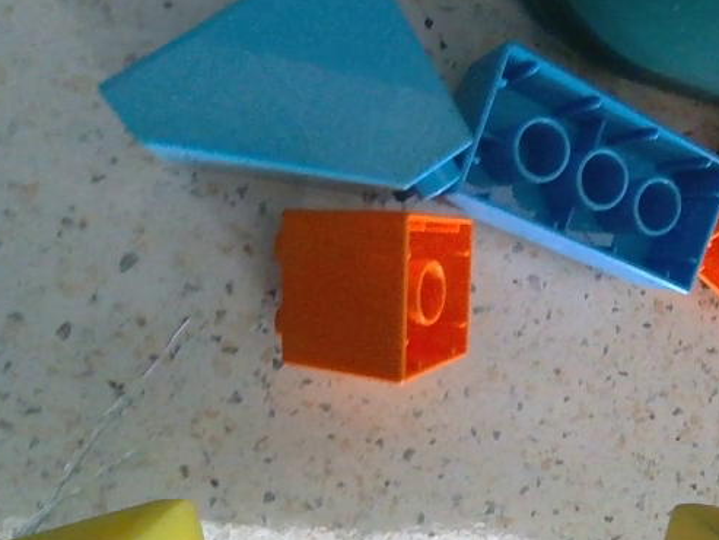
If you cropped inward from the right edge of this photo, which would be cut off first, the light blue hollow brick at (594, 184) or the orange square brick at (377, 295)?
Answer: the light blue hollow brick
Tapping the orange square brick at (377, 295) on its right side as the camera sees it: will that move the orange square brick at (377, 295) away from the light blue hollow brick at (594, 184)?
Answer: yes
